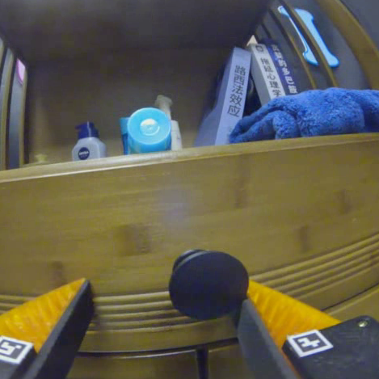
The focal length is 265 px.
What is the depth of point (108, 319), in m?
0.14
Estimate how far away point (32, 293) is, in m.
0.14
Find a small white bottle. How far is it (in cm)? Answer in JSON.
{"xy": [88, 143], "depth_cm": 43.6}
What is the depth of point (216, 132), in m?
0.37
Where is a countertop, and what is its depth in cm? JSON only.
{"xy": [55, 166], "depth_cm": 15.9}
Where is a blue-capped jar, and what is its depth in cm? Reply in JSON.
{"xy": [147, 129], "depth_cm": 17.6}
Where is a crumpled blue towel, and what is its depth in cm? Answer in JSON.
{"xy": [321, 113], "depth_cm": 18.5}
